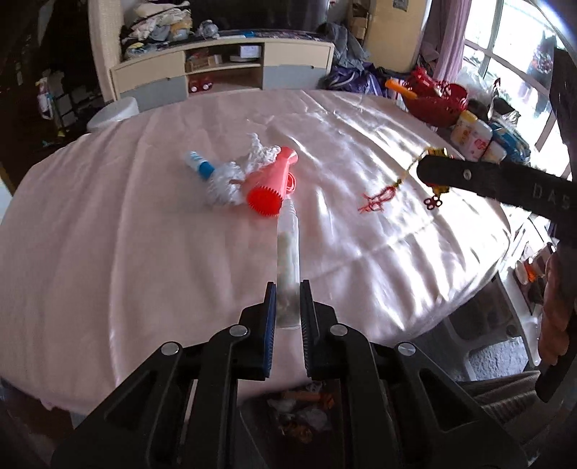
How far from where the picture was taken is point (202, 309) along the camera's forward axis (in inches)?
6.18

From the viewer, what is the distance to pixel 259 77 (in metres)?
1.24

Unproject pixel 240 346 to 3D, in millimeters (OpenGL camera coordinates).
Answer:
(-17, -41, -71)

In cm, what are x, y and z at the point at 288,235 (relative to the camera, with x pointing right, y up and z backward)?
(-0.1, -0.2, -13.5)

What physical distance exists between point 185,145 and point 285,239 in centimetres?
25.0

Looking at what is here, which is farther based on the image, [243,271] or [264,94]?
[264,94]

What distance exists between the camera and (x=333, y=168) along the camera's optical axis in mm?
277

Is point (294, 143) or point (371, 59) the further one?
point (371, 59)

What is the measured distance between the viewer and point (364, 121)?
0.39m

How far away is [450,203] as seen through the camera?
10.45 inches

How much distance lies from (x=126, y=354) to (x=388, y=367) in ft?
0.60

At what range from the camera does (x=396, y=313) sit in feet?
0.55

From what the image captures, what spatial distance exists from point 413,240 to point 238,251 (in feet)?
0.60

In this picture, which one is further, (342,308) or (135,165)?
(135,165)

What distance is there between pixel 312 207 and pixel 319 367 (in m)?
0.18

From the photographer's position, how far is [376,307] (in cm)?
17.1

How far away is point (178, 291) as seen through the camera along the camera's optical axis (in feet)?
0.53

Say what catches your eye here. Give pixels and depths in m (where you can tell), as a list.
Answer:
- clear tube (287, 252)
- bin (303, 414): 0.362 m
- pink cone (271, 184): 0.203 m
